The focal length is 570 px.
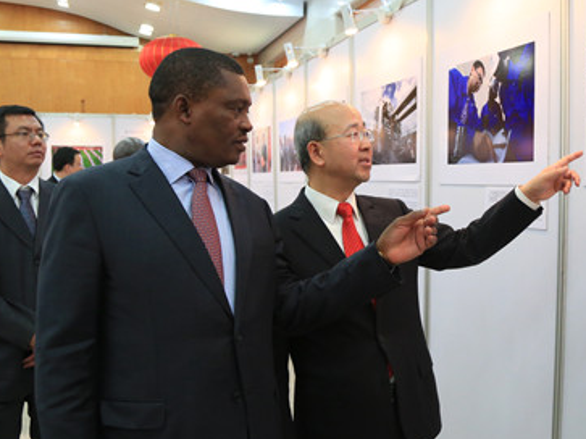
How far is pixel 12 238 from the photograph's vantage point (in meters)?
2.52

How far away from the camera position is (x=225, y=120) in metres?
1.43

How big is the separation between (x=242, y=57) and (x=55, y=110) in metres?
4.14

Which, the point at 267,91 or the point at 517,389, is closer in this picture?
the point at 517,389

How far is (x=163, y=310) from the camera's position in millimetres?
1322

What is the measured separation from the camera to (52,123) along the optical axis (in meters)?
11.1

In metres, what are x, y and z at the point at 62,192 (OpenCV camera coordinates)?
(-0.52, -0.06, 1.35)

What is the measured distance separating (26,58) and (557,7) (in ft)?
39.9

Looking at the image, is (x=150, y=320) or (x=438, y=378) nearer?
(x=150, y=320)

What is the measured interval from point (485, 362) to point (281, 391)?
143 centimetres

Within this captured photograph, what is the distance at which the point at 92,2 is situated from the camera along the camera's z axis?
36.7 feet

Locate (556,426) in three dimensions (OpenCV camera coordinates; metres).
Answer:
(1.10, 0.87, 2.30)

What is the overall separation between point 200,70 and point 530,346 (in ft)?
6.20

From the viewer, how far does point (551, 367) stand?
2.34 metres

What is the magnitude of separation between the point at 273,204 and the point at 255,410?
529 centimetres

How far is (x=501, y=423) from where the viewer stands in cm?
265

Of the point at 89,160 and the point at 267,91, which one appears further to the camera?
the point at 89,160

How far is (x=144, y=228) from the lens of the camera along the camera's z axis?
1344mm

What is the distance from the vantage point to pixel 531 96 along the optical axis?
7.89ft

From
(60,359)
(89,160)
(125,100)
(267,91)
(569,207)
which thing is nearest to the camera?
(60,359)

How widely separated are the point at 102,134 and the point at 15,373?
9.33 metres

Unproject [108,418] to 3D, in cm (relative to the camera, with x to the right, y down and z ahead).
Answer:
(-41, 45, 133)

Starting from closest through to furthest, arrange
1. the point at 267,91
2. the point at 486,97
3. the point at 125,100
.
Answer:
the point at 486,97 → the point at 267,91 → the point at 125,100
